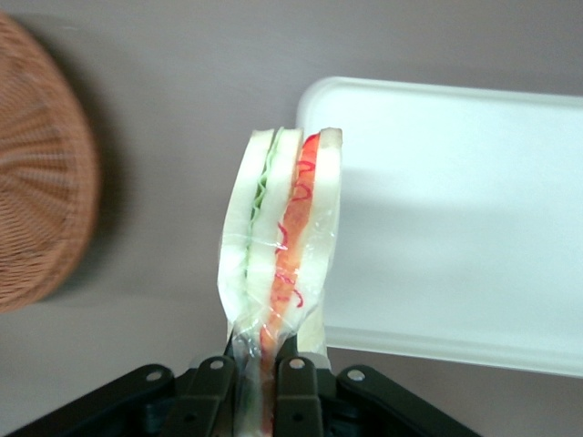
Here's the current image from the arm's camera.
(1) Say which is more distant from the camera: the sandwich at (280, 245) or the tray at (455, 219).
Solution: the tray
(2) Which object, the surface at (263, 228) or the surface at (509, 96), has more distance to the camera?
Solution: the surface at (509, 96)
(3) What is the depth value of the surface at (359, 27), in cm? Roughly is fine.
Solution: approx. 31 cm
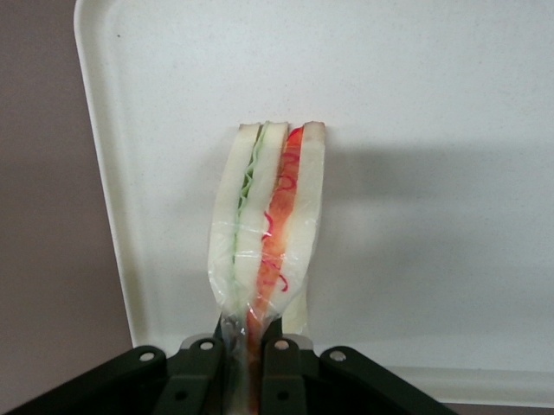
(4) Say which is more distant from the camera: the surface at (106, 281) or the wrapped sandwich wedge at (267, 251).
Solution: the surface at (106, 281)
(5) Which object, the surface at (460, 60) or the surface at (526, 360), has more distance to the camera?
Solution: the surface at (526, 360)
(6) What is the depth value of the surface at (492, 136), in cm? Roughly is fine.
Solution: approx. 18 cm
